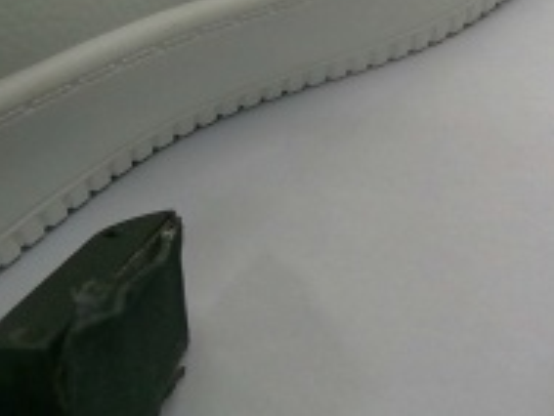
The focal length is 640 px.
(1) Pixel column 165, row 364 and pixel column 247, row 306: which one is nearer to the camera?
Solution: Pixel column 165, row 364.
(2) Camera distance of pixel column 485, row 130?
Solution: 12.8 centimetres.
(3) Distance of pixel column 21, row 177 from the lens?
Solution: 11.2 centimetres.
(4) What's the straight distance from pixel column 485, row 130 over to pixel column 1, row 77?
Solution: 8.8 centimetres.
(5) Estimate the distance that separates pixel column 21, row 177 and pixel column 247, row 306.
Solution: 4.3 centimetres.
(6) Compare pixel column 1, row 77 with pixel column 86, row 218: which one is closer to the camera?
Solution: Pixel column 1, row 77.
